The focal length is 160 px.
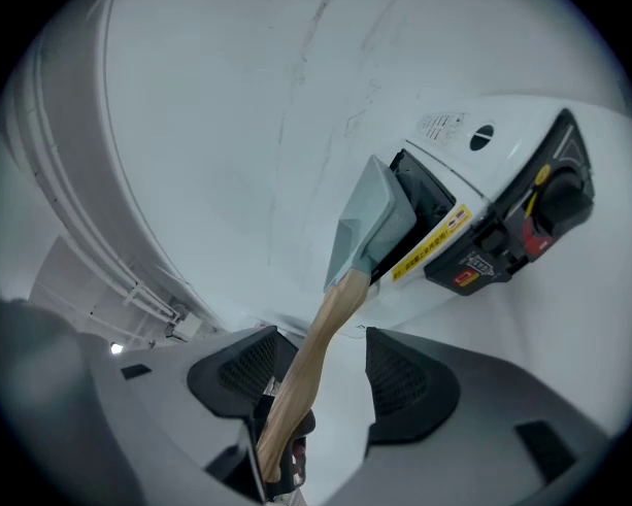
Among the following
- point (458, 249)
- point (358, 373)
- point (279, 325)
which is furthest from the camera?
point (279, 325)

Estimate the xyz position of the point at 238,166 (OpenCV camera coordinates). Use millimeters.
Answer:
(-207, -232, 360)

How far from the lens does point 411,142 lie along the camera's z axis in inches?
7.81

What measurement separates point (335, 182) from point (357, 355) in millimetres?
377

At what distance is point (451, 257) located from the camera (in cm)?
8.5

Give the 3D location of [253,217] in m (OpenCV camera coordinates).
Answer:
(-0.208, -0.116, 0.488)

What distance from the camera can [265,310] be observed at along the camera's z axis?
1176 millimetres

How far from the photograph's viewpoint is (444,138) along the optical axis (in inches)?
4.44

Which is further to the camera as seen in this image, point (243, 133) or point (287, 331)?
point (287, 331)

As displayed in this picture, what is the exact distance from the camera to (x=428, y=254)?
0.104 metres

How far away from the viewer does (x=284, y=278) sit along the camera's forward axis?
71.6 cm

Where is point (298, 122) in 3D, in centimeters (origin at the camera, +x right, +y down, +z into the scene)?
(-3.6, -26.2, 25.7)

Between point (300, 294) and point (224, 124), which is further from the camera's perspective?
point (300, 294)

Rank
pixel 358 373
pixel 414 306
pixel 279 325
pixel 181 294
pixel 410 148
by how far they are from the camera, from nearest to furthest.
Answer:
pixel 414 306 < pixel 410 148 < pixel 358 373 < pixel 279 325 < pixel 181 294

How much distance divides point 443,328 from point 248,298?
3.799ft

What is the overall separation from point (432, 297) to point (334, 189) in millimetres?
301

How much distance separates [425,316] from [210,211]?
69.0 cm

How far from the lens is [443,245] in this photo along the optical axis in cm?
9.0

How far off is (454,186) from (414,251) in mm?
65

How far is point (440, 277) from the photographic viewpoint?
0.097 m

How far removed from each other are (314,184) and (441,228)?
31.1 cm

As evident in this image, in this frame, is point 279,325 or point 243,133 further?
point 279,325

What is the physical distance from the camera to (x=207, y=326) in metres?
3.146
